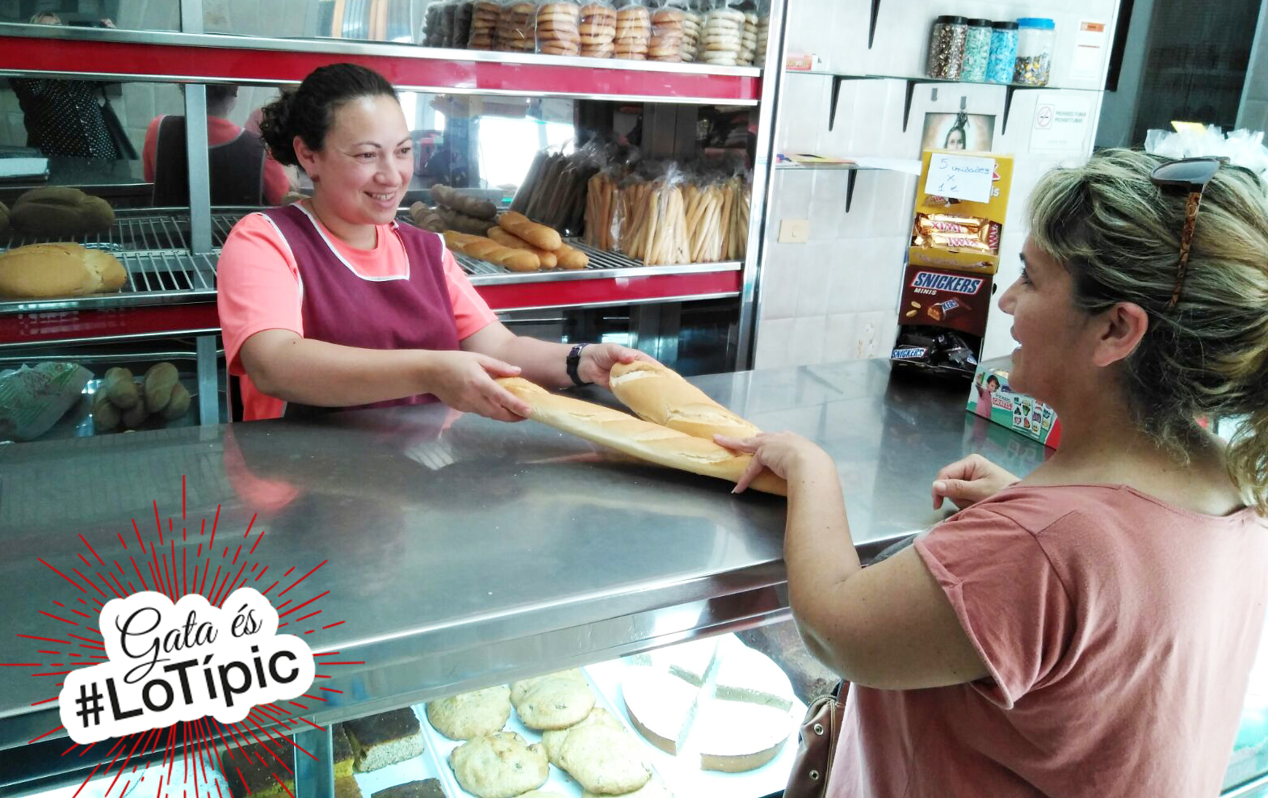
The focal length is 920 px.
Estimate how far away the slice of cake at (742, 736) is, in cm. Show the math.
Endpoints: (700, 733), (794, 733)
Real size ≈ 15.3 cm
Size in pixels = 794 - 700 = 94 px
Depth = focal length * real size / size in pixels = 920 * 15.3 / 94 = 149.7 cm
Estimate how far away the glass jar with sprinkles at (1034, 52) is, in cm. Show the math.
Endpoints: (1036, 17), (1032, 86)
Real size ≈ 27.9 cm
Size in pixels = sqrt((1036 - 1032)^2 + (86 - 17)^2) = 69 px
Depth = focal length * real size / size in pixels = 920 * 27.9 / 69 = 372.0 cm
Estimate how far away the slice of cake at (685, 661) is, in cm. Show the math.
Endpoints: (651, 662), (719, 649)
Real size ≈ 11.5 cm
Size in pixels = sqrt((719 - 651)^2 + (662 - 649)^2) = 69 px
Depth = focal length * real size / size in pixels = 920 * 11.5 / 69 = 153.3 cm
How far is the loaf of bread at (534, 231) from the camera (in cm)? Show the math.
Endpoints: (497, 216), (561, 246)
Real size ≈ 21.3 cm
Size in pixels = sqrt((561 - 497)^2 + (246 - 216)^2) = 71 px
Depth = focal length * real size / size in pixels = 920 * 21.3 / 71 = 276.0 cm
